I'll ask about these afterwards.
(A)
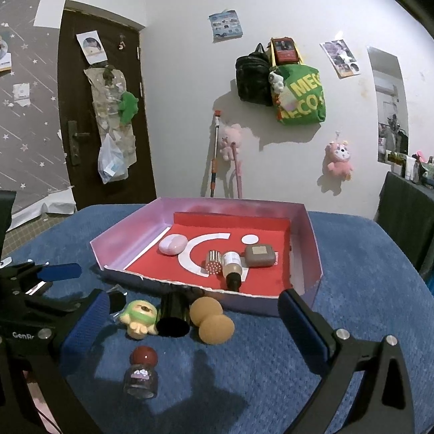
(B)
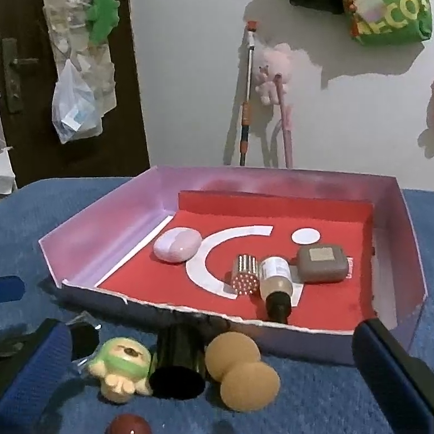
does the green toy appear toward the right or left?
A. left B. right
A. left
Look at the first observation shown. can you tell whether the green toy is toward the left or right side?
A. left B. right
A. left
